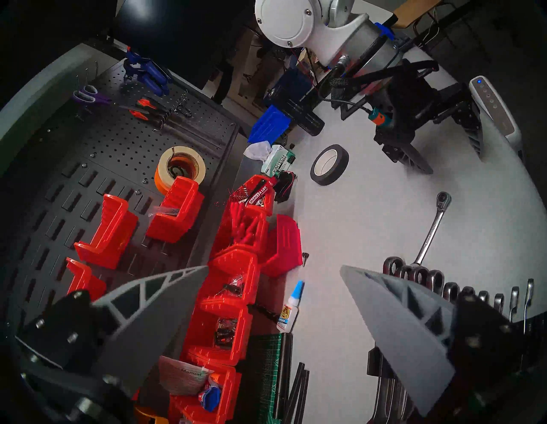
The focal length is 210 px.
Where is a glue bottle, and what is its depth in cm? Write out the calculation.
Location: (289, 311)
Edge pixels: (282, 332), (301, 280)
Size in pixels = sqrt((301 - 282)^2 + (332 - 280)^2) = 55 px
Physical size ≈ 11.0 cm
Depth = focal length * physical size / size in pixels = 210 * 11.0 / 55 = 42.0 cm
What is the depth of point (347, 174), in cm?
47.9
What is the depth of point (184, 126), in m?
0.677
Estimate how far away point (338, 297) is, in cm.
35.4
